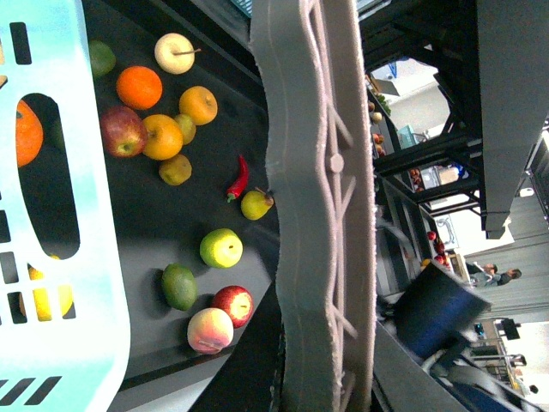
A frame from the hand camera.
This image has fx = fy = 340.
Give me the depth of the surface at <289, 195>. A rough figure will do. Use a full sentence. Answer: The camera depth at the surface at <289, 195> is 65 millimetres.
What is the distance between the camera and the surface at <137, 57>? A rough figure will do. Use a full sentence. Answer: The distance between the lens and the surface at <137, 57> is 649 millimetres.
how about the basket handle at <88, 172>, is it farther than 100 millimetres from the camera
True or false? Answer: True.
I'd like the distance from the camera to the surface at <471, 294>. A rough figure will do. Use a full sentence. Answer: The distance between the lens and the surface at <471, 294> is 274 millimetres.
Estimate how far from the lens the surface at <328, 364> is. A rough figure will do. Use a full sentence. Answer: The camera is separated from the surface at <328, 364> by 58 millimetres.
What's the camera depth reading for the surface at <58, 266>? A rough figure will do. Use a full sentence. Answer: In camera coordinates, the surface at <58, 266> has a depth of 218 millimetres.
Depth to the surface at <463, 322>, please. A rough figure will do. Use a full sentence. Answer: The surface at <463, 322> sits 275 millimetres from the camera.
